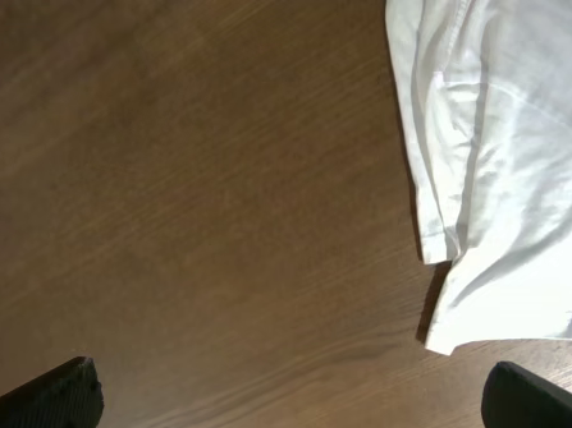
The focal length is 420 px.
1. how much the gripper must go left-right, up-down and front-back for touching the white cloth @ (553,87)?
About 178 mm to the right, 42 mm up and 227 mm forward.
